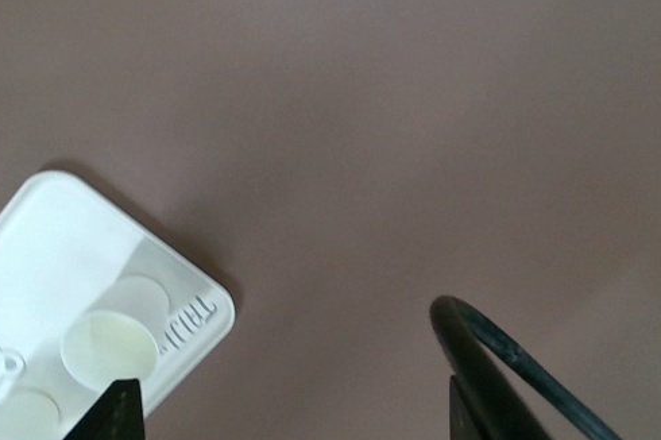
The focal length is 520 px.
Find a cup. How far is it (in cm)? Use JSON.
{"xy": [108, 346], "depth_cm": 41.3}
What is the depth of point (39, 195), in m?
0.447
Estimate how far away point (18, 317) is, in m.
0.486
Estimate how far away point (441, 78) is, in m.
0.441
